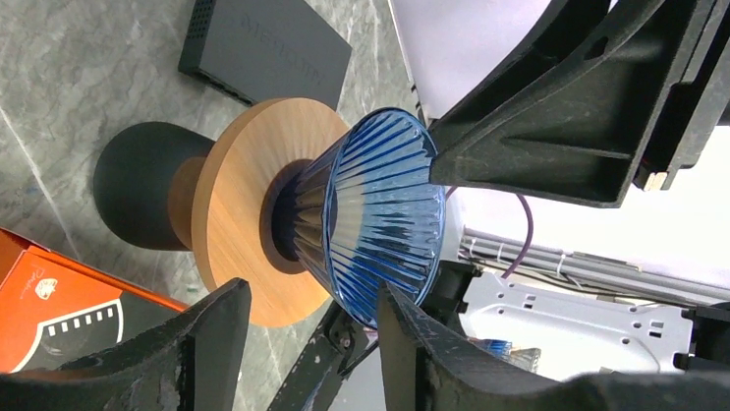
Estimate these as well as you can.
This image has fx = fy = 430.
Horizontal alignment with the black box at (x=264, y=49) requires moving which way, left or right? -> Going by the photo, left.
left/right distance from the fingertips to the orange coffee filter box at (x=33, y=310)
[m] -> For the orange coffee filter box at (x=33, y=310): 0.141 m left.
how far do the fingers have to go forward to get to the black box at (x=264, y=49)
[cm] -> 24.5 cm ahead.
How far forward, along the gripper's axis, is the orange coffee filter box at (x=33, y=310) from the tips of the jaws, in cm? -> About 2.2 cm, forward only.
